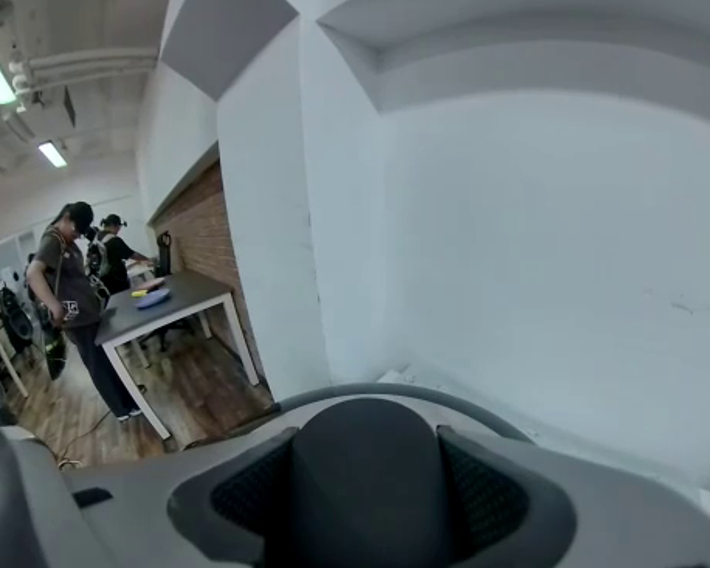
Query: In this picture, how far from the camera is point column 248, row 348? Tell me briefly.
Result: About 141.5 cm from the camera.
Query: Can you tell how far point column 282, row 387 is from the camera? Tell me briefly.
Result: Somewhere near 70.7 cm.
Query: At what distance from the camera does point column 554, row 152 appear? Tell me briefly.
Result: Roughly 26.7 cm.
